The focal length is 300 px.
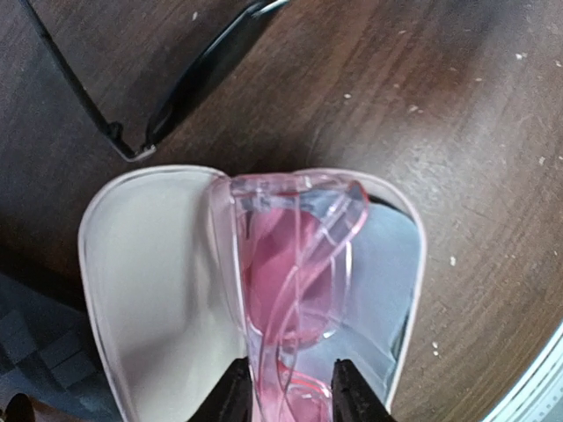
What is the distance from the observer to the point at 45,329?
0.084 m

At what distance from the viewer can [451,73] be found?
11.2 centimetres

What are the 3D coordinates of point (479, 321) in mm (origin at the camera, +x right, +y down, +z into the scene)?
(113, 60, 144)

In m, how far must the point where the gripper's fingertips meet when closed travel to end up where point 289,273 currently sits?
0.036

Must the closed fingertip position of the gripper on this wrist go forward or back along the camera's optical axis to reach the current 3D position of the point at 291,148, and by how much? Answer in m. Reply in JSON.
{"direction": "forward", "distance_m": 0.019}

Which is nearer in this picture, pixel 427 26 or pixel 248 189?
pixel 248 189

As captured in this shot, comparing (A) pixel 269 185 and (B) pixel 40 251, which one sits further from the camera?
(B) pixel 40 251

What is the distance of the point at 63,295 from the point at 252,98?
11.0 centimetres

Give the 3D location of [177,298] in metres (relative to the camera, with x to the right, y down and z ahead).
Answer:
(-0.044, 0.031, 0.107)

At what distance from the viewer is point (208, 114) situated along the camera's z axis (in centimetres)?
10.6

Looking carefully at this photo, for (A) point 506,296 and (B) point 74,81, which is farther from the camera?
(A) point 506,296

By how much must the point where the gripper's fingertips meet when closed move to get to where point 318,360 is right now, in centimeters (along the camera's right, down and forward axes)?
(1.1, 0.2, 1.4)

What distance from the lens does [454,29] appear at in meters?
0.107

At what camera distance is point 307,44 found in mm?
104

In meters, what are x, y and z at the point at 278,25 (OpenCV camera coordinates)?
(-0.004, -0.078, 0.101)

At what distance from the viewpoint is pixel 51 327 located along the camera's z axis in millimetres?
85

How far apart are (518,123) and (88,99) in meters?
0.209

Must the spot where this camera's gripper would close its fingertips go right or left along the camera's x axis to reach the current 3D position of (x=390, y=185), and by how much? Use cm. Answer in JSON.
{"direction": "right", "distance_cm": 4.2}

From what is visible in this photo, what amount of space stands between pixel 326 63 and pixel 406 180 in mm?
59

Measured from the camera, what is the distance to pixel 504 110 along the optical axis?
0.119 metres

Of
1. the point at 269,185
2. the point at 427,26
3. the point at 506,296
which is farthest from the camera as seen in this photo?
the point at 506,296

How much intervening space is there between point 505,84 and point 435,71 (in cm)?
4.7

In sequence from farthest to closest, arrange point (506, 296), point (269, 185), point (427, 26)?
point (506, 296) > point (427, 26) > point (269, 185)

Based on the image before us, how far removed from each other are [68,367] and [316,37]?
0.166 m

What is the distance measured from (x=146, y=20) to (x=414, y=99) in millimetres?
119

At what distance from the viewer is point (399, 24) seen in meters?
0.105

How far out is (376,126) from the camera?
11.4 centimetres
